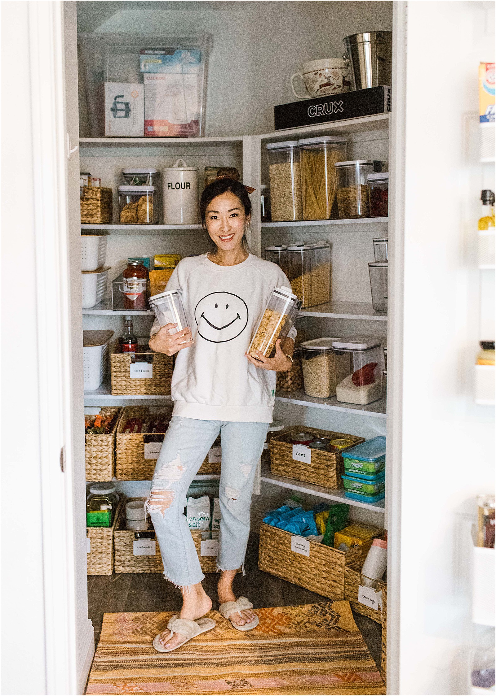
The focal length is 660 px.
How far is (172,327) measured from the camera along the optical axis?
2.51m

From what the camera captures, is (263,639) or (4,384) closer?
(4,384)

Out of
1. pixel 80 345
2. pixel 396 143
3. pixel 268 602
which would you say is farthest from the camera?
pixel 268 602

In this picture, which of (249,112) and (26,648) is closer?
(26,648)

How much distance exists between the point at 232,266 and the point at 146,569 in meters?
1.49

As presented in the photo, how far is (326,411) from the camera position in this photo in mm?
3264

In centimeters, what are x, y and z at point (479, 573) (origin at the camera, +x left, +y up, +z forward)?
(-47, -46, 134)

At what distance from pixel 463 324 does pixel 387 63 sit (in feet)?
5.32

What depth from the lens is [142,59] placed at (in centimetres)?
290

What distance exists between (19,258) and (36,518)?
0.65 m

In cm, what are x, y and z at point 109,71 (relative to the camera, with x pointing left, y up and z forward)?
(62, 124, 295)

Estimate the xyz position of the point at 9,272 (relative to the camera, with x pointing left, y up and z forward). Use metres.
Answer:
(0.58, 0.18, 1.60)

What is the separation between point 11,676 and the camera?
169 cm

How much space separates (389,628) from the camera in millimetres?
1570

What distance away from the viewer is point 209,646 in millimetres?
2459

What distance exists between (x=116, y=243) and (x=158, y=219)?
1.14 feet

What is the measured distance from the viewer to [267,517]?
306cm

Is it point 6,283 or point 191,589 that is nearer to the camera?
point 6,283

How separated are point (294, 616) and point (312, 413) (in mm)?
1006

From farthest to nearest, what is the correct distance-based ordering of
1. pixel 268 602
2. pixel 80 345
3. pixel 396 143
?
pixel 268 602
pixel 80 345
pixel 396 143

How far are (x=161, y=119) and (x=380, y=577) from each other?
86.0 inches

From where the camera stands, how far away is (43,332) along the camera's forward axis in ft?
5.28

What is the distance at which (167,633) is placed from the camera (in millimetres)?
2492
